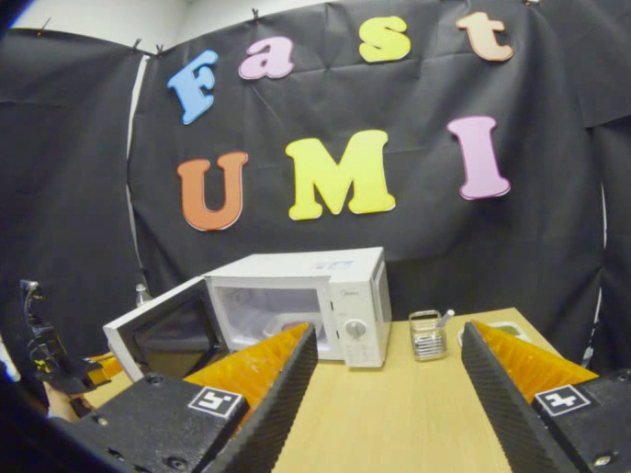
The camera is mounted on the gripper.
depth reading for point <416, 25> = 76.7 cm
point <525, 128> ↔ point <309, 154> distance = 73.8 cm
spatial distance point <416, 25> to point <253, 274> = 109.0 cm
